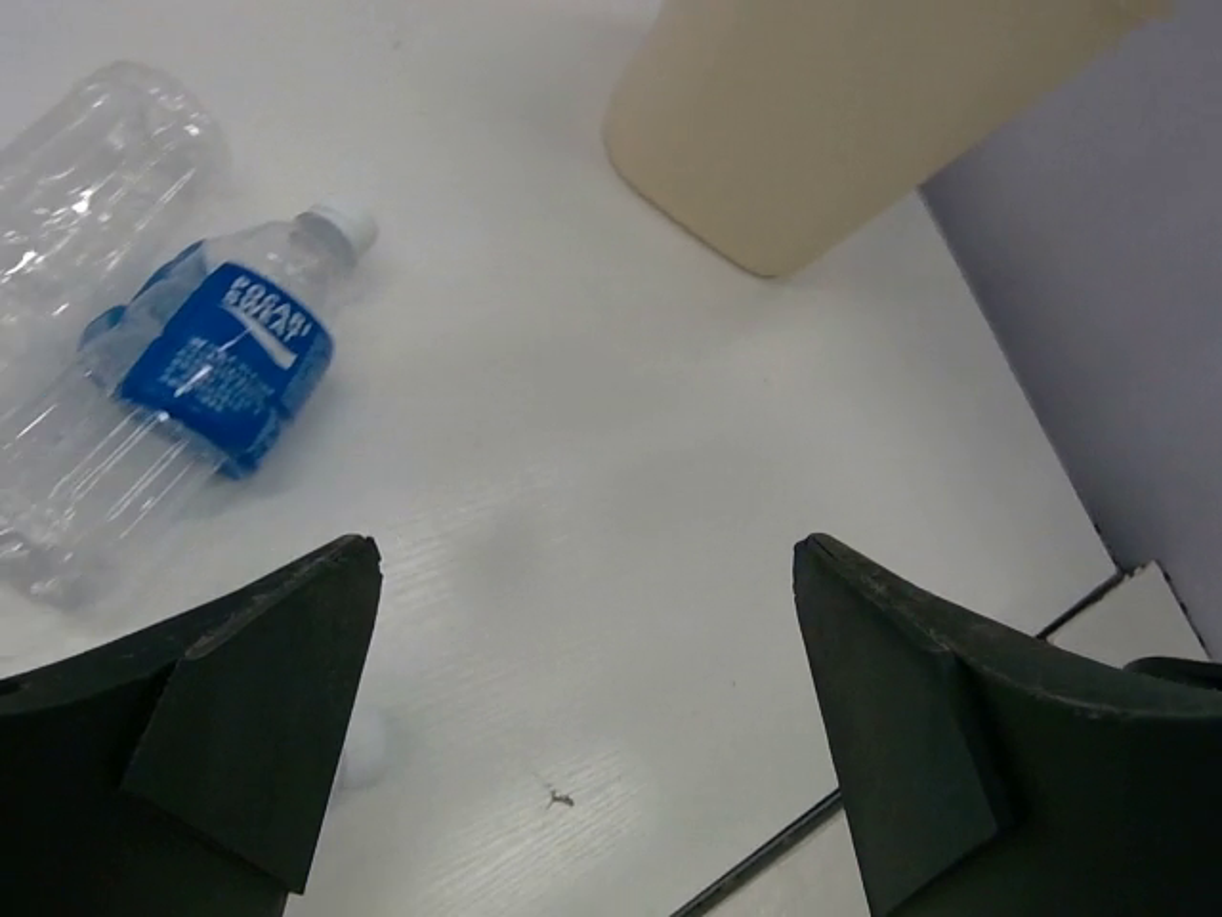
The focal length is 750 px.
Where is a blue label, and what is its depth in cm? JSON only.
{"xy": [239, 358], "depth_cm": 27.5}
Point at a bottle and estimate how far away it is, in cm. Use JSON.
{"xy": [184, 383], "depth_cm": 26.0}
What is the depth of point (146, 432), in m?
0.28
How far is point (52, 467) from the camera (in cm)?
27.7
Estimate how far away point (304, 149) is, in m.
0.39
